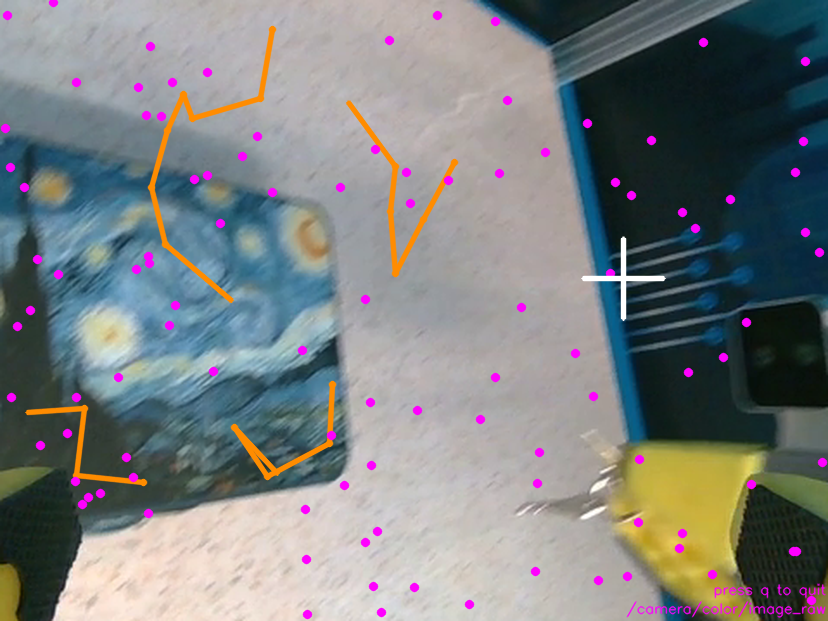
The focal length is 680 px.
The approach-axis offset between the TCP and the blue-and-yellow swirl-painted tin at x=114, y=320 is 132 mm.
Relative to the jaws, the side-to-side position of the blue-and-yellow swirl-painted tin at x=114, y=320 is 101 mm to the left.
